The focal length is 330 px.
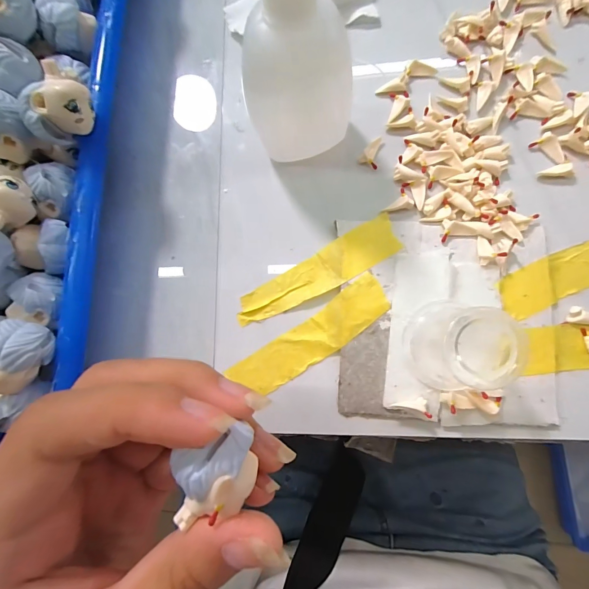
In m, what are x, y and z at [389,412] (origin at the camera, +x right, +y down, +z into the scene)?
(0.042, 0.053, 0.147)

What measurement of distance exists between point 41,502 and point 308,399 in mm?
98

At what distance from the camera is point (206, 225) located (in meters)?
0.17

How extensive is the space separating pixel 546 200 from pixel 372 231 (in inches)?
3.28

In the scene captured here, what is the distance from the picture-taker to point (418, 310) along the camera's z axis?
14.6cm

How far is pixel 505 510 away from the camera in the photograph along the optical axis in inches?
11.59

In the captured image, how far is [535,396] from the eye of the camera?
141 mm

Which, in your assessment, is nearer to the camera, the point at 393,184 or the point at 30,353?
the point at 30,353

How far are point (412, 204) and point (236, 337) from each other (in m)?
0.11

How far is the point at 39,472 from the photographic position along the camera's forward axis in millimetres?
76

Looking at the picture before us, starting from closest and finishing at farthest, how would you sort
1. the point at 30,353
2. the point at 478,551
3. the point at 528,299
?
1. the point at 30,353
2. the point at 528,299
3. the point at 478,551

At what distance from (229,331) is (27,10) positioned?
16.3cm

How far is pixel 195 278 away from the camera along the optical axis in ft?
0.54

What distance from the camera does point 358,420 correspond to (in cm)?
14.9

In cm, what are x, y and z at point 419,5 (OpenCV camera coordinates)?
(6.7, -15.4, 17.5)

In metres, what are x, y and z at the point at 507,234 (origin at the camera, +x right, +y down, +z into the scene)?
(0.098, -0.027, 0.150)

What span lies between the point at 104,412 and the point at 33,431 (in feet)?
0.05

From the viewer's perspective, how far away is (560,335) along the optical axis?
0.14 m

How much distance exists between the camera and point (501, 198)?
153 mm

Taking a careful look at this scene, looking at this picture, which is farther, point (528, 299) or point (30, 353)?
point (528, 299)

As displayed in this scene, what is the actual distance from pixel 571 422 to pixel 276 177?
174mm

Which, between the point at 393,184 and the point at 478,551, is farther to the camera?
the point at 478,551

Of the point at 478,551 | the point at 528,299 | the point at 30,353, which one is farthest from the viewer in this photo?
the point at 478,551
